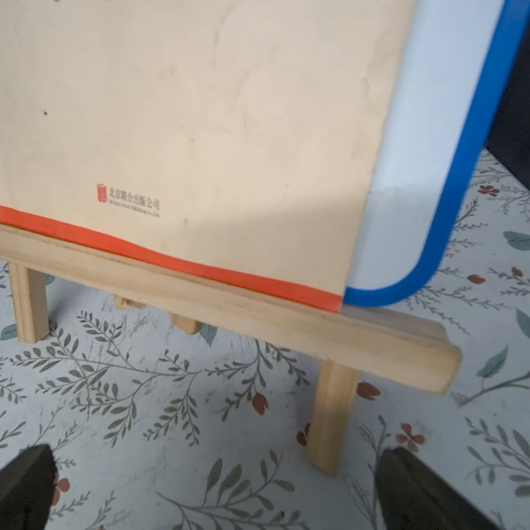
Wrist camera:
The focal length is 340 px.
Operator: Along the gripper's pointing direction, would the book at x=193, y=100 lie beyond a 10 cm advance? Return JSON.
Robot: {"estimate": false}
Operator: Quick one: fingertip distance to the easel at x=193, y=297? (Unit: cm) Return JSON.
Robot: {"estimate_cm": 5.4}
Operator: How far apart are the jaw tips and the board at x=433, y=127? (Unit: cm) Return JSON.
Robot: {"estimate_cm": 10.4}
Operator: how much do we shift the wrist sideways to center the fingers on the book at x=193, y=100
(Unit: cm) Return JSON. Count right as positive.
Robot: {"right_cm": -0.9}
Operator: on the wrist cam picture how far up or down is the book at x=193, y=100 from where the fingers aim
(Unit: cm) Return JSON. Count up as positive.
Robot: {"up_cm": 8.4}
